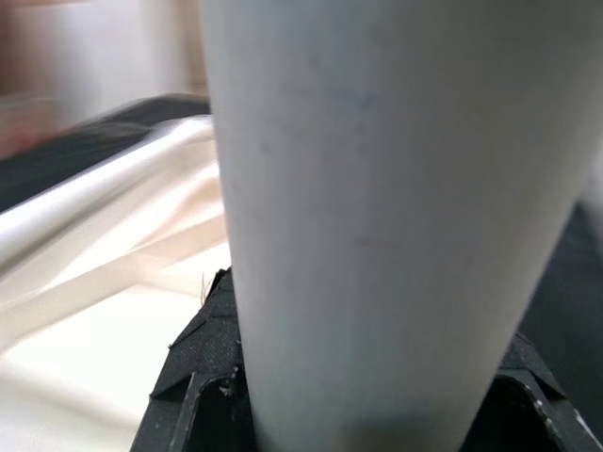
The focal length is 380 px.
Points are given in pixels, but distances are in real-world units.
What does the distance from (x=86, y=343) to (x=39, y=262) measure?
0.130 metres

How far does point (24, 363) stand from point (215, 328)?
0.892 ft

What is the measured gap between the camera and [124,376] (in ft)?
0.825

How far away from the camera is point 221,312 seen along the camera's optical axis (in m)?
0.072

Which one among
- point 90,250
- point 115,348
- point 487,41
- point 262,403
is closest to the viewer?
point 487,41

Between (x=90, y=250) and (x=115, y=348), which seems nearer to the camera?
(x=115, y=348)

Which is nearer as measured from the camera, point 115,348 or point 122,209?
point 115,348

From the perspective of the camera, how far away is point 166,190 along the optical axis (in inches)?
18.25

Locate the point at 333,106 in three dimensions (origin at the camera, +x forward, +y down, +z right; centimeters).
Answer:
(4.1, -1.2, 0.3)

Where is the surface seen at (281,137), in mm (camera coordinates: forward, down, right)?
(45, -10, -2)

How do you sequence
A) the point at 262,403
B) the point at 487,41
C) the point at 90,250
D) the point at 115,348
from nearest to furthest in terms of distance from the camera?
1. the point at 487,41
2. the point at 262,403
3. the point at 115,348
4. the point at 90,250

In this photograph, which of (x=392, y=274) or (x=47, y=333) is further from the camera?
(x=47, y=333)

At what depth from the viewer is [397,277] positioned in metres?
0.048

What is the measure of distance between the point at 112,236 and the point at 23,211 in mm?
79

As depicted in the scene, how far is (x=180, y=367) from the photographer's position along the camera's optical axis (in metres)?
0.062

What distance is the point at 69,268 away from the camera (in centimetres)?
34.8

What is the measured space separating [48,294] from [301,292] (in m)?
0.341

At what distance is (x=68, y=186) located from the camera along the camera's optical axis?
1.325 ft

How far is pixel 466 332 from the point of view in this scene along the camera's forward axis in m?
0.054

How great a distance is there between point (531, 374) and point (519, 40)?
5.2 centimetres

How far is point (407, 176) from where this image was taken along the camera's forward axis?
1.68 inches

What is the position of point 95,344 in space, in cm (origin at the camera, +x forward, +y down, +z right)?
(27.3, 8.6, -14.7)

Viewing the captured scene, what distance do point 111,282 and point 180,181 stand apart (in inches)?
7.42
